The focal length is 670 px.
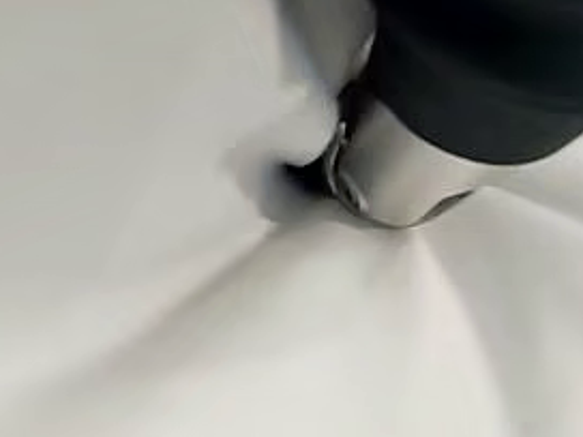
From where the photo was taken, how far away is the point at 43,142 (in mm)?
76

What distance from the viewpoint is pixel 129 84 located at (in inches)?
3.09

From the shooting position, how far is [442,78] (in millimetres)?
77

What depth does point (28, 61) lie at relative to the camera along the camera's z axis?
71 millimetres

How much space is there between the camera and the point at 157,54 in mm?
78

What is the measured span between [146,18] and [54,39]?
0.011 meters

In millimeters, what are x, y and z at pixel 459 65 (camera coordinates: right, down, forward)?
(19, -17, 75)

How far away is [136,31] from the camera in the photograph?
7.5cm

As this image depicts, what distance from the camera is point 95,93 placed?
77 millimetres

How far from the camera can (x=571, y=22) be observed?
69 mm

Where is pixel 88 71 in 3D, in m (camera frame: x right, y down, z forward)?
(-0.023, -0.017, 0.075)

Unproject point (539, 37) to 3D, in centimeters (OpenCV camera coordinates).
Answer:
(2.6, -1.9, 7.2)

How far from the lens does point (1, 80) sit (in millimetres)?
70
